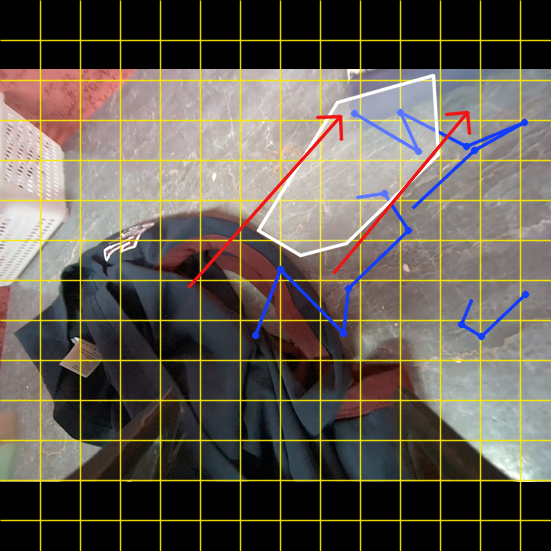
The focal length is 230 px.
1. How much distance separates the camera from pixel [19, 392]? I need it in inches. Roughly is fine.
around 19 inches
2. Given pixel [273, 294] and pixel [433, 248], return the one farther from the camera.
pixel [273, 294]
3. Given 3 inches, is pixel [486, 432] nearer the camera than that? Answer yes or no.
no
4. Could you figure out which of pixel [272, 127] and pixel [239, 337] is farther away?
pixel [272, 127]
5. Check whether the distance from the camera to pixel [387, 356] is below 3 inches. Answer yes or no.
no
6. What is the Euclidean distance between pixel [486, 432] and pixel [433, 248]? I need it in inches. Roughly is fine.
around 4 inches
